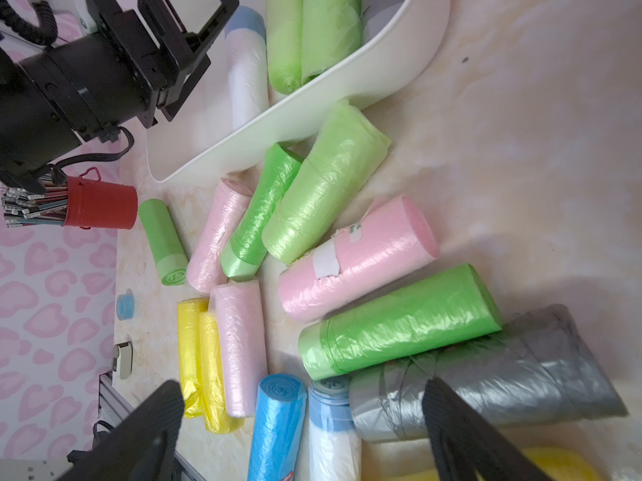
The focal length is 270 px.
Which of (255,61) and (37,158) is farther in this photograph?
(255,61)

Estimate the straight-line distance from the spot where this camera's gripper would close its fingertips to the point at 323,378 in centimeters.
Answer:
15.0

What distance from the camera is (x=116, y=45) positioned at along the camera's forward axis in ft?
0.557

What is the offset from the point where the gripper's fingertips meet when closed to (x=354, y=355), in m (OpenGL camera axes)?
(0.033, -0.031, -0.114)

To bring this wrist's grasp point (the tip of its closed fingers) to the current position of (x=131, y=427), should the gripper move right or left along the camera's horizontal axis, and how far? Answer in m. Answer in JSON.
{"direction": "left", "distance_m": 0.042}

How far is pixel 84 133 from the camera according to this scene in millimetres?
177

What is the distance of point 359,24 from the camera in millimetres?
218

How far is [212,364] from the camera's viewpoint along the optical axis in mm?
309

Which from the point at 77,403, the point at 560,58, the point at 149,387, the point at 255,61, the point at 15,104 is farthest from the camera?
the point at 77,403

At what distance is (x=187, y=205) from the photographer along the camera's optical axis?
43.1cm

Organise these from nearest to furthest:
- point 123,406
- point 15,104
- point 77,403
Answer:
point 15,104 → point 123,406 → point 77,403

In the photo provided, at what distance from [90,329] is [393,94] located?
825mm

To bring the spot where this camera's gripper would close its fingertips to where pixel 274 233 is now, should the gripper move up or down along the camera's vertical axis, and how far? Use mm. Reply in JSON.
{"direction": "up", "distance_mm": 57}

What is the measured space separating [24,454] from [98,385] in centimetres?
16.5

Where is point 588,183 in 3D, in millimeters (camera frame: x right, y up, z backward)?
(154, 31, -172)

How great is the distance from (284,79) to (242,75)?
63 mm

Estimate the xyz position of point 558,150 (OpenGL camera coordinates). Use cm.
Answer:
(14.4, 5.1, -17.9)

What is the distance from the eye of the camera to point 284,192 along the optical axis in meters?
0.261

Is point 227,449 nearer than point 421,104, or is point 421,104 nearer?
point 421,104

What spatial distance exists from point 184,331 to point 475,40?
1.319 ft

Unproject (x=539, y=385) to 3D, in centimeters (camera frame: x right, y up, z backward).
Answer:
(11.1, -6.9, -14.8)

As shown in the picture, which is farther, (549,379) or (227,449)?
(227,449)

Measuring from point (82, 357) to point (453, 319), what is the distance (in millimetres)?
842

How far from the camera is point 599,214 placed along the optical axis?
16.9 centimetres

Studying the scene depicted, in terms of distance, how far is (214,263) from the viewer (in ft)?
1.045

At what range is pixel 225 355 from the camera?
28.6 centimetres

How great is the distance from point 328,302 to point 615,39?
227 mm
